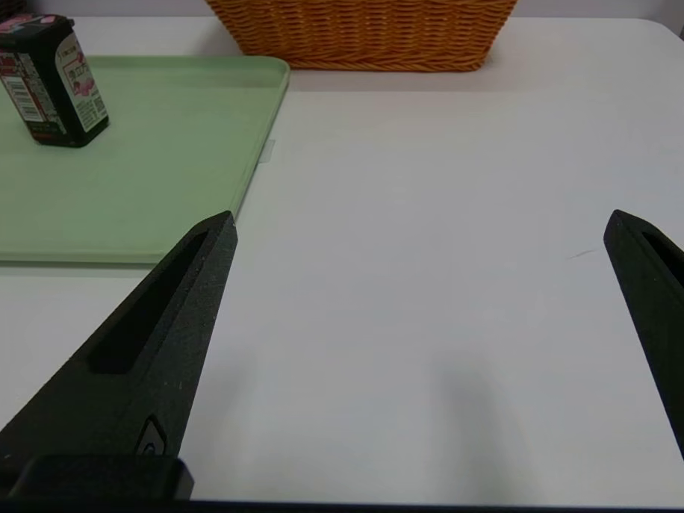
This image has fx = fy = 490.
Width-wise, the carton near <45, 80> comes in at 5.4 centimeters.
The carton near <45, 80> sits 31.6 centimeters from the camera.
